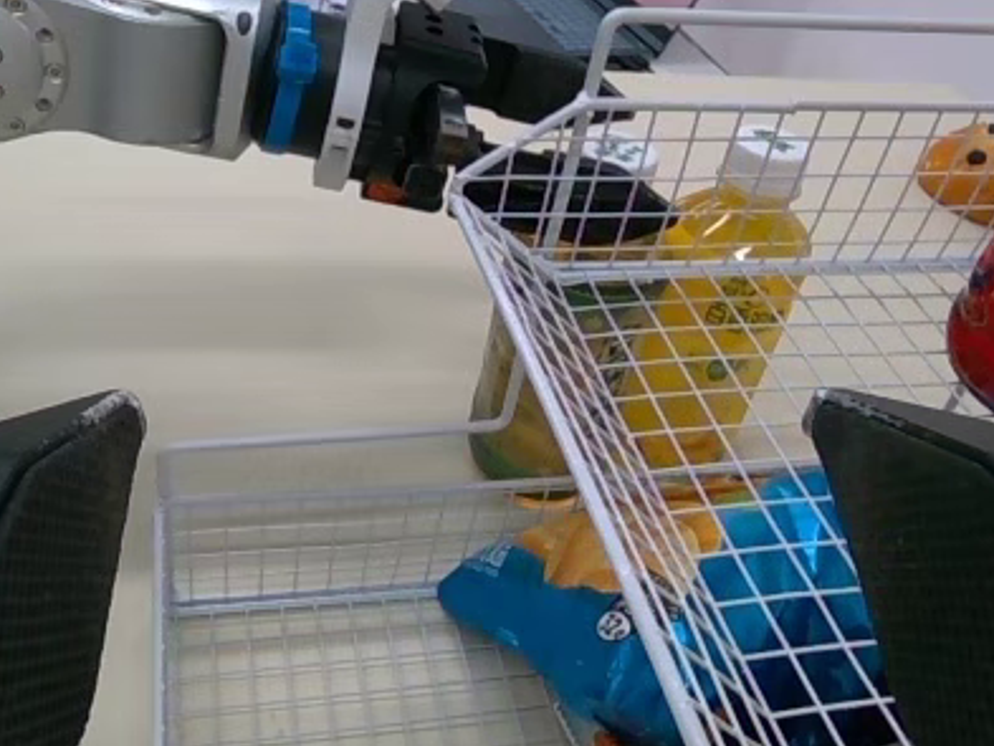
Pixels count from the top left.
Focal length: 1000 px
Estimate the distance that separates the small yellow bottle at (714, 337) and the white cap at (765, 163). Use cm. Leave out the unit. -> 6.4
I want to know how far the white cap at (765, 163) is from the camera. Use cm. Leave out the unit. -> 34.3
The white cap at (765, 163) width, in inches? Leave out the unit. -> 1.0
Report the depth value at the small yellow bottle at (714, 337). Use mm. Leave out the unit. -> 360
